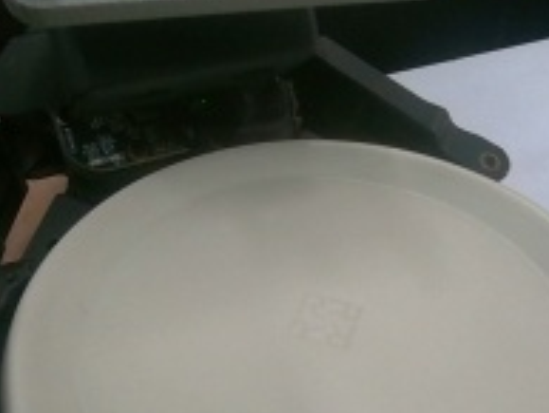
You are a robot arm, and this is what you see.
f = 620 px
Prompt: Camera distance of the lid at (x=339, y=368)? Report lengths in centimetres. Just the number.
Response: 7.0

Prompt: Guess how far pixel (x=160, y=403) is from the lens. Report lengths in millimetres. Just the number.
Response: 66

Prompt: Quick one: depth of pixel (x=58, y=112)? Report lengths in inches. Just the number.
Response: 4.8

